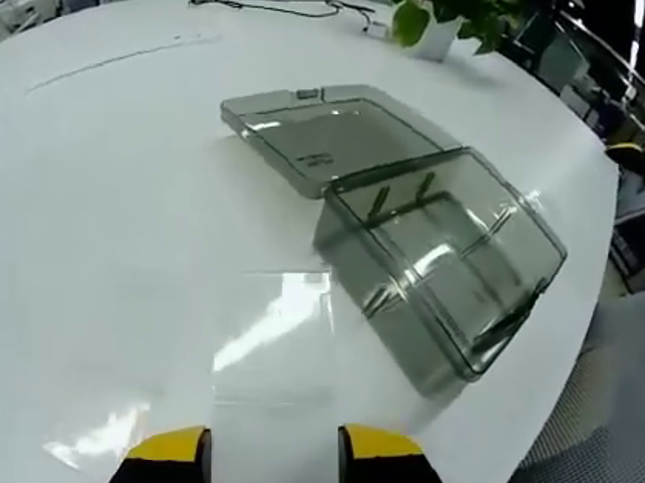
Is point (533, 227) at less than 30 centimetres from the camera? Answer yes or no. Yes
what depth is point (150, 261) at
Roughly is fine. Write numbers in words. Sixteen centimetres
Which is farther from the spot the photo was taken from, point (128, 292) or the box at (442, 258)? The box at (442, 258)
distance camera point (539, 332)
Roughly is fine. Write numbers in words. Twenty-one centimetres
Which one's further back, point (531, 256) or point (469, 360)? Point (531, 256)
